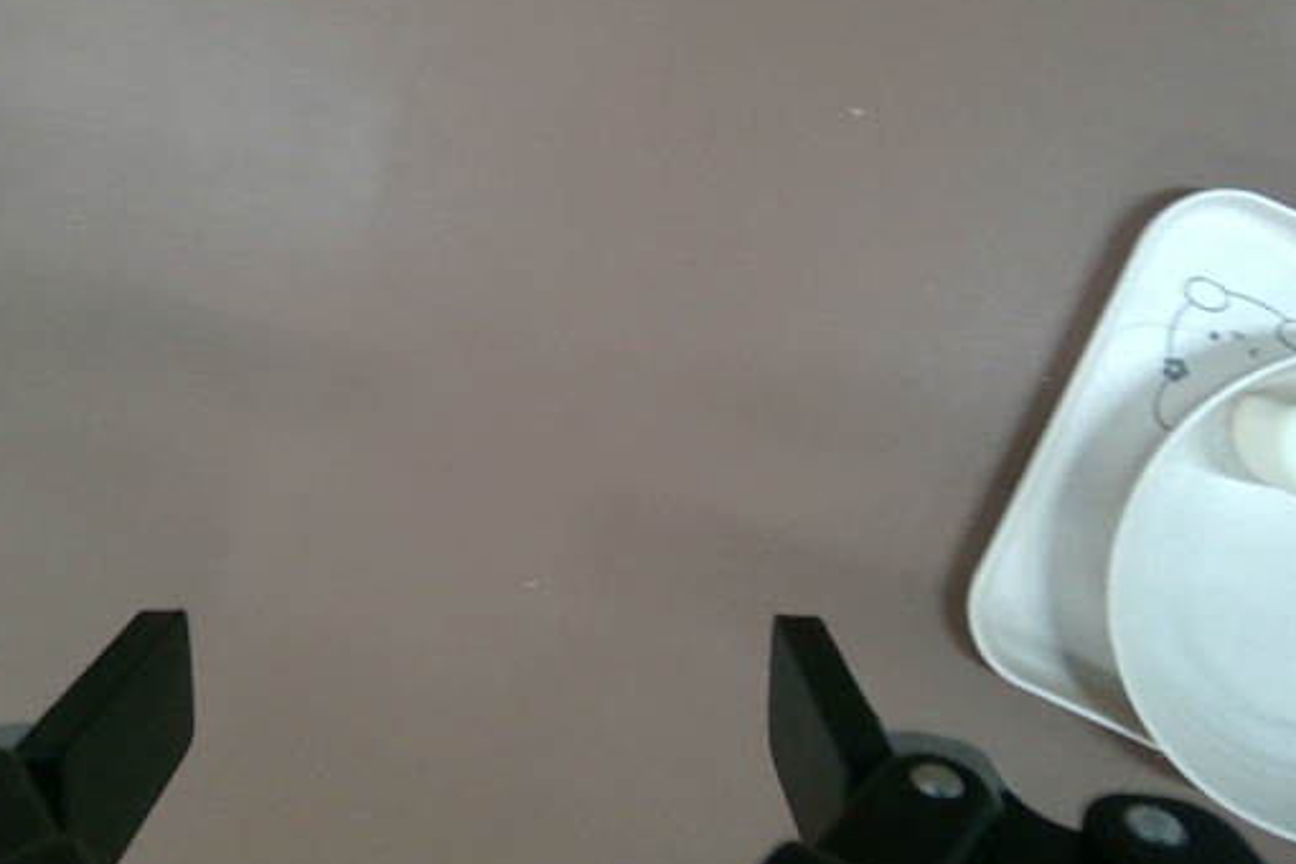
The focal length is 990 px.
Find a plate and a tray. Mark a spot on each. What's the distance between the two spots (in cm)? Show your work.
Plate: pixel (1226, 562), depth ≈ 40.1 cm
Tray: pixel (1231, 288), depth ≈ 39.9 cm
Difference in the image plane ≈ 11.3 cm
Depth difference = 40.1 − 39.9 = 0.2 cm
Total distance = √(difference in the image plane² + depth difference²) = √(11.3² + 0.2²) = 11.3 cm
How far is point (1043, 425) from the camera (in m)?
0.411
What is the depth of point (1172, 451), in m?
0.401
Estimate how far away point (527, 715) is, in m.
0.431
